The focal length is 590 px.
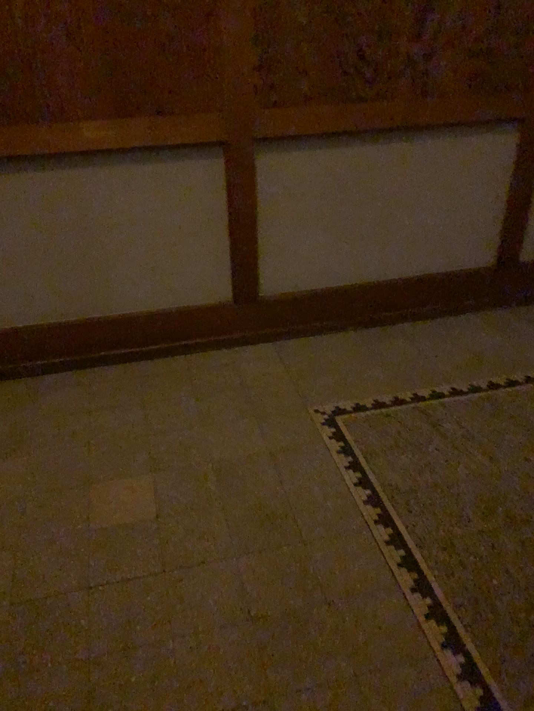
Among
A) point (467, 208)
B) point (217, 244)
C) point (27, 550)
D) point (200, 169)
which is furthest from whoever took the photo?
point (467, 208)

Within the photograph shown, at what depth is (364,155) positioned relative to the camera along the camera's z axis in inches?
93.7

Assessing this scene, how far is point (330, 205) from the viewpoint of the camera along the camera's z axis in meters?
2.46

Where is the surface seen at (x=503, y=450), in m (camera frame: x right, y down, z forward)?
(0.81, 0.35, 2.01)

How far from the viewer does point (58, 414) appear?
7.34 ft

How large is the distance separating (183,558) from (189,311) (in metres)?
1.17

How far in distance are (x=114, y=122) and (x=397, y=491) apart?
5.17 ft

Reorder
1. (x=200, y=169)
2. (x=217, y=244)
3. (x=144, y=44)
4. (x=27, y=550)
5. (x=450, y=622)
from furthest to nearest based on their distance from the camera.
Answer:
(x=217, y=244) → (x=200, y=169) → (x=144, y=44) → (x=27, y=550) → (x=450, y=622)

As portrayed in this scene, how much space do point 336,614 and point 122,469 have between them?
2.79 ft

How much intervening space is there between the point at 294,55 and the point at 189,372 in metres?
1.27

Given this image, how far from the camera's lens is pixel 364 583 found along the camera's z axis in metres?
1.58

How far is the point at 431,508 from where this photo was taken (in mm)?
1796

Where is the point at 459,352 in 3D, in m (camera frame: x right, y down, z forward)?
(0.84, 0.02, 2.58)

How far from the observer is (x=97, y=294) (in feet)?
7.93

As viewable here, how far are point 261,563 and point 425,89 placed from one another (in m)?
1.83

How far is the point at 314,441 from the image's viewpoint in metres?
2.07

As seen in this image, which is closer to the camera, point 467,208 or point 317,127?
point 317,127

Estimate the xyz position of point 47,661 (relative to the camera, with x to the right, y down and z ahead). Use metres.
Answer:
(-0.52, 0.75, 1.41)

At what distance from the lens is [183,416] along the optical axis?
2209 millimetres

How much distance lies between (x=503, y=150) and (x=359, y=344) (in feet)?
3.37

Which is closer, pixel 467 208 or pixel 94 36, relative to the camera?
pixel 94 36

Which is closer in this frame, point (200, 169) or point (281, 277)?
point (200, 169)

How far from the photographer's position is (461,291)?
9.23 ft
